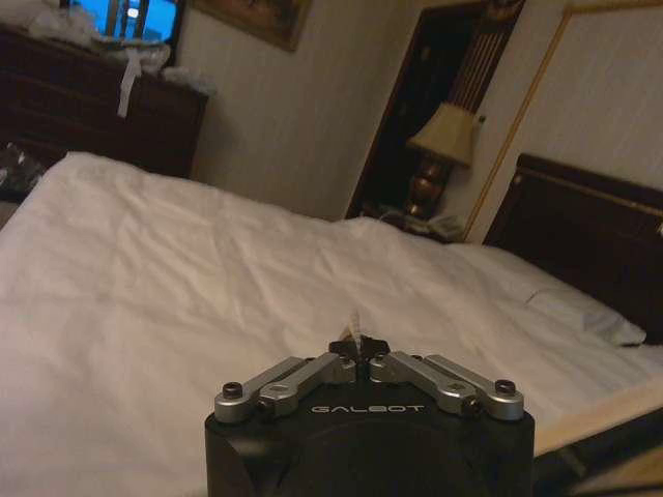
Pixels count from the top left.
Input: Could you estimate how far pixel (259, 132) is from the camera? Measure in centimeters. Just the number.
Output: 348.7
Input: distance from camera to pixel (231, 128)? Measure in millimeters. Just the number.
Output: 3387
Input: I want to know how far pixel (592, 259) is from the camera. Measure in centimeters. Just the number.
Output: 188.3
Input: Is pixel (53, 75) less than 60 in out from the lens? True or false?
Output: False
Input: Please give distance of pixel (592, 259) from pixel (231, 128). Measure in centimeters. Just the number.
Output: 275.7
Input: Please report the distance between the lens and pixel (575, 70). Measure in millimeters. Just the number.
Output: 2169
